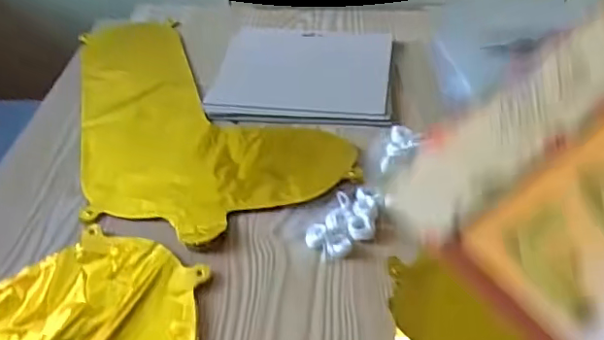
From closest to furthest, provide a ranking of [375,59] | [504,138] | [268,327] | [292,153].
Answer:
[504,138], [268,327], [292,153], [375,59]

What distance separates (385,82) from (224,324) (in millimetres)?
335

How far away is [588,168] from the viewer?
0.249 meters

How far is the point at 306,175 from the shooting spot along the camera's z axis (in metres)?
0.505

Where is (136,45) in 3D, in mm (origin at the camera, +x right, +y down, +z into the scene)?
(-218, -164, 718)

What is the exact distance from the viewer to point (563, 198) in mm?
245

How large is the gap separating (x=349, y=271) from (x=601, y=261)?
21.5 cm

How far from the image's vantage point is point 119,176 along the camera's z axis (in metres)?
0.518

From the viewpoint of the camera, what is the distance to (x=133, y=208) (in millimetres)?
485

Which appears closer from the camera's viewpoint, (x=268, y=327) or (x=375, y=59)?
(x=268, y=327)

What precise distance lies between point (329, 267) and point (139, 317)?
14.6 cm

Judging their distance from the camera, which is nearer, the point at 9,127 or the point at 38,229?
the point at 38,229

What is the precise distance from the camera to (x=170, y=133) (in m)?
0.572

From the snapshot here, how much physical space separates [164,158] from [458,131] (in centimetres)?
33.7

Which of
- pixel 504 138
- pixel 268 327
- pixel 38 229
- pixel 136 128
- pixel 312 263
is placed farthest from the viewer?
pixel 136 128

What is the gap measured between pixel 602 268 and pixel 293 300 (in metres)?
0.229

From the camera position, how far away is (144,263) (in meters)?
0.431

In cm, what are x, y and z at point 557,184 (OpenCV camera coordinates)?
(11.7, 0.6, 25.0)

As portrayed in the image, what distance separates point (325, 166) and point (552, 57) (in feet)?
0.833

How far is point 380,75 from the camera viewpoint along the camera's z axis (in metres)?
0.615

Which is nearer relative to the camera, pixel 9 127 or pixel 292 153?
pixel 292 153

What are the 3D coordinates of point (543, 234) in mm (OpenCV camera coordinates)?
(106, 28, 239)

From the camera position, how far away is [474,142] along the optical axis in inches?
10.80
